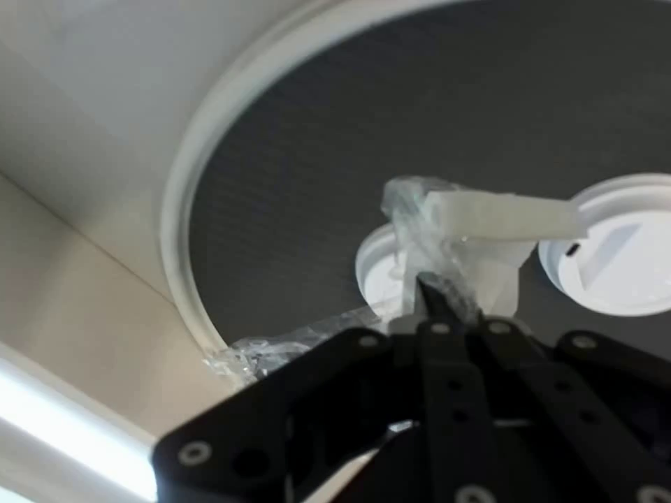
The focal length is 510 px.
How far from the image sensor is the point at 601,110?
0.233 metres

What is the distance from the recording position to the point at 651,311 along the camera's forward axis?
0.285 metres

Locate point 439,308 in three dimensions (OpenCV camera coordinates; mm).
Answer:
(29, 16, 140)

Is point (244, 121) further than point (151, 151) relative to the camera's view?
No

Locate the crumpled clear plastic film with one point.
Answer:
[414, 209]

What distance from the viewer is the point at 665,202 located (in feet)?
0.804

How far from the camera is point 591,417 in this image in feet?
0.286

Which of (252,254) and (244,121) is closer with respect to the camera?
(244,121)

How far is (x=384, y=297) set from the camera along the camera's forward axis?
0.334 metres

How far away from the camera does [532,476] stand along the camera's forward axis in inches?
3.25

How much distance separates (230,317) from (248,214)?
0.348 ft

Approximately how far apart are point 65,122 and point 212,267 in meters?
0.128

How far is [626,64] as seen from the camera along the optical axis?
0.715ft

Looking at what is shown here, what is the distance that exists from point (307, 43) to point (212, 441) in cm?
19.1

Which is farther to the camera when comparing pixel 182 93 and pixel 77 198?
pixel 77 198

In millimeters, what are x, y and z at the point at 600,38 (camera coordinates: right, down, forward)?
(111, -89, 214)

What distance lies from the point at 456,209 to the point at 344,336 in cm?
6.1

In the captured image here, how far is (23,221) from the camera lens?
36.0cm
